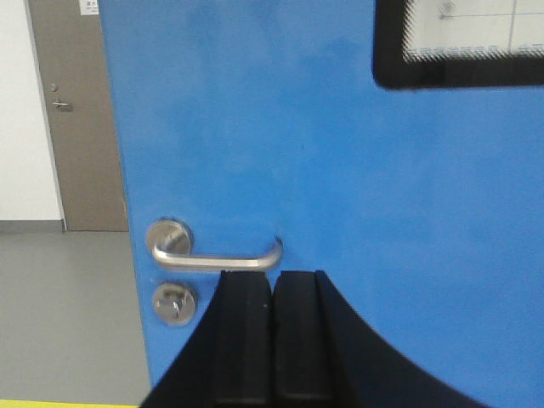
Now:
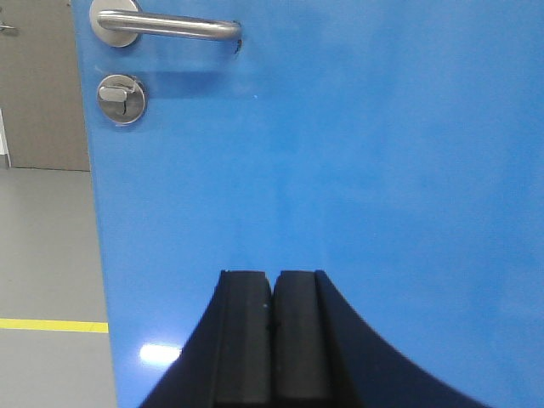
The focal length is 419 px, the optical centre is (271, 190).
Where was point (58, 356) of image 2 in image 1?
out of view
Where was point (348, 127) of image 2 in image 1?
[391, 326]
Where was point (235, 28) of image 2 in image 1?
[278, 262]
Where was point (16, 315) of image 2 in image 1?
[72, 399]
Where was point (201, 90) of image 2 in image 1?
hidden
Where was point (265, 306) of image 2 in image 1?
on the gripper
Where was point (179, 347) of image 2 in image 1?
out of view
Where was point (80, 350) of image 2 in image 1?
out of view
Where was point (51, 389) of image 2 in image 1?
out of view
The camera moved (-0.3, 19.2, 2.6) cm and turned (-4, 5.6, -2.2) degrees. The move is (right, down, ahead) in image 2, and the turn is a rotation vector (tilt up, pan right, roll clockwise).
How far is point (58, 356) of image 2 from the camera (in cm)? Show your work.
Same point in image 1: out of view, so can't triangulate
Depth ≈ 138.8 cm
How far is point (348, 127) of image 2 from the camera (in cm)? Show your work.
Same point in image 1: (391, 326)
Lens distortion: small
Corrected for the turn = (391, 326) rotated by (4, -5.6, 2.2) degrees = (341, 295)
Shift in y = 295 − 127 = 168 px
Pixels from centre = 295 − 190 = 105 px
Depth = (focal length × move down − pixels from centre × move ahead) / shift = (419 × 19.2 − 105 × 2.6) / 168 = (8044.8 − 273) / 168 = 7771.8 / 168 = 46.3 cm
